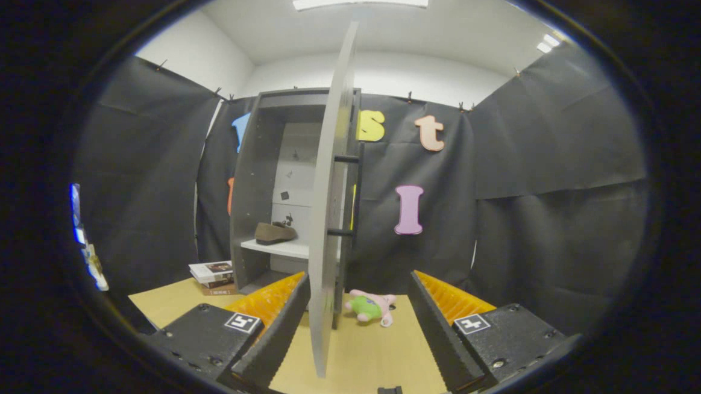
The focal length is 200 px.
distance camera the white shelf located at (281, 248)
Somewhere near 59.7 centimeters.
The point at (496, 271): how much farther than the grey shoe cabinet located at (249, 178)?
Close to 11.1 centimeters.
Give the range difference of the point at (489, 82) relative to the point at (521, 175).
The point at (489, 82) is 59.8 centimeters farther back.
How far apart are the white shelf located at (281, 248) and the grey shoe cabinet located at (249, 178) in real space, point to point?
About 30.4 centimeters.
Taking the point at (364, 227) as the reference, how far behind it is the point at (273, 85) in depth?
Around 42.2 centimeters, I think.
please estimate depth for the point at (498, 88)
Approximately 71.8 centimeters.
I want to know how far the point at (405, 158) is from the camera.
About 107.0 centimeters from the camera.
